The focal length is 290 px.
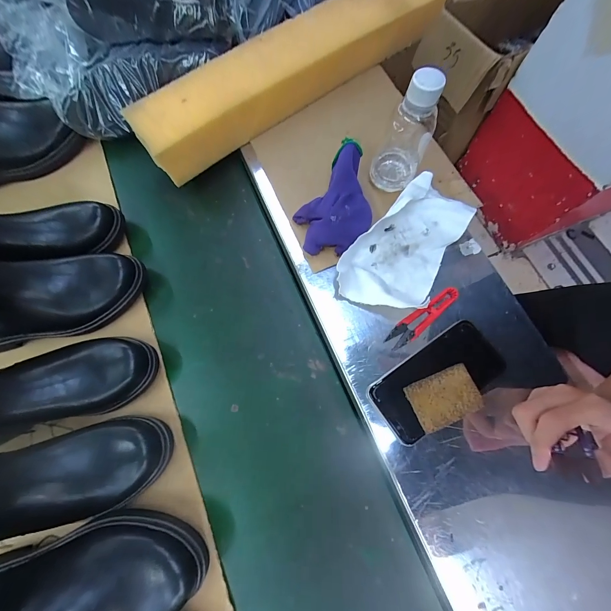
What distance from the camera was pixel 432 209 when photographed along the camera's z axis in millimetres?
377

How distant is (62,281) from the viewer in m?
0.342

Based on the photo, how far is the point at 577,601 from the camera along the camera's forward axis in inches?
10.74

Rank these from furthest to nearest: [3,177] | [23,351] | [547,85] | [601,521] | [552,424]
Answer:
[547,85] → [3,177] → [23,351] → [601,521] → [552,424]

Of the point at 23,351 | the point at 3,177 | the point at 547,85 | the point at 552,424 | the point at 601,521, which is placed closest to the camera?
the point at 552,424

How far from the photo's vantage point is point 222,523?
0.315m

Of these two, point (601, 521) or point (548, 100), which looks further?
point (548, 100)

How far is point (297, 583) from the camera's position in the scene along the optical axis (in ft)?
0.986

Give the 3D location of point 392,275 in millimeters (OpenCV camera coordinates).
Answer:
(108, -37, 365)

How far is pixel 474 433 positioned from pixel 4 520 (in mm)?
466

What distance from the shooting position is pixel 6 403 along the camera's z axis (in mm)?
268

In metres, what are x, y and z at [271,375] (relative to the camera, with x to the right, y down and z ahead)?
(-0.042, 0.086, 0.359)

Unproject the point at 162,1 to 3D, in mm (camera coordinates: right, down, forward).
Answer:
(-188, -397, 380)

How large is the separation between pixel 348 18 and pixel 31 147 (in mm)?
520

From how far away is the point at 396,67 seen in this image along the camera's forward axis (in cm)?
53.6

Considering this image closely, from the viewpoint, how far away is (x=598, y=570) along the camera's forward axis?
280mm

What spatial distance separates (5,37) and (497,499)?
2.926 feet

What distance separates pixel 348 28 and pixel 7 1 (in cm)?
51.7

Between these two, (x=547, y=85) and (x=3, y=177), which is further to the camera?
(x=547, y=85)

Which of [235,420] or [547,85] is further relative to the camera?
[547,85]

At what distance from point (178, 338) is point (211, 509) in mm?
200

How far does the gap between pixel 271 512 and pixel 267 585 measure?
0.064m

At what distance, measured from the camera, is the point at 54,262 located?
343 millimetres
